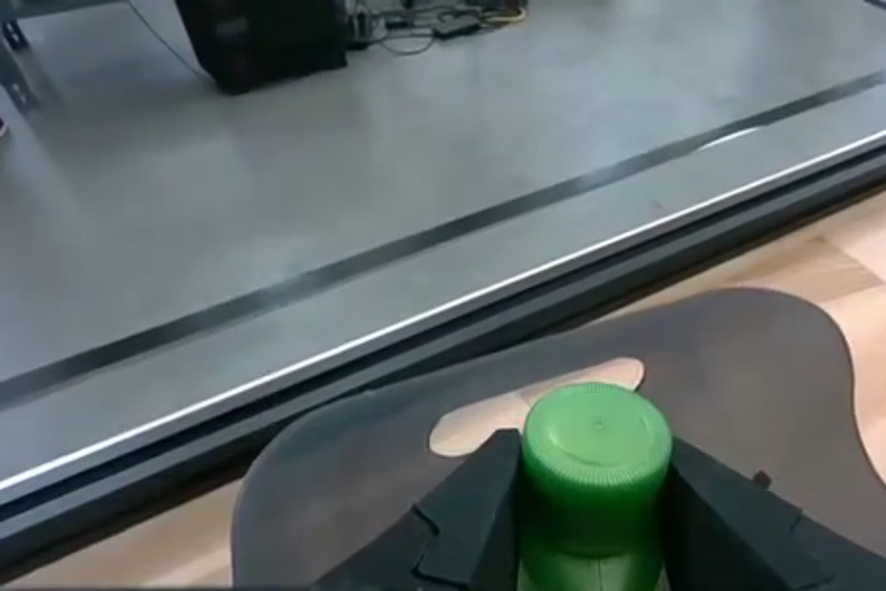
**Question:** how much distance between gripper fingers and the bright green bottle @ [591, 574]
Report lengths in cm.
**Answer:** 2.1 centimeters

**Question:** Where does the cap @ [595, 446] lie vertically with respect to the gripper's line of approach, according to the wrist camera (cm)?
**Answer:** 1.0 centimeters up

